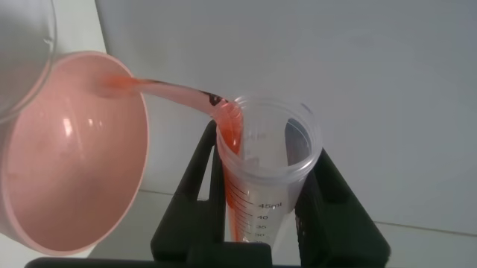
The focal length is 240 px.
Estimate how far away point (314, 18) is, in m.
0.237
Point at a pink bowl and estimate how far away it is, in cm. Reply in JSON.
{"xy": [71, 161], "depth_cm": 21.8}
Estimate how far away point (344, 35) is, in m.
0.240
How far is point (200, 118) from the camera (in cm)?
31.2
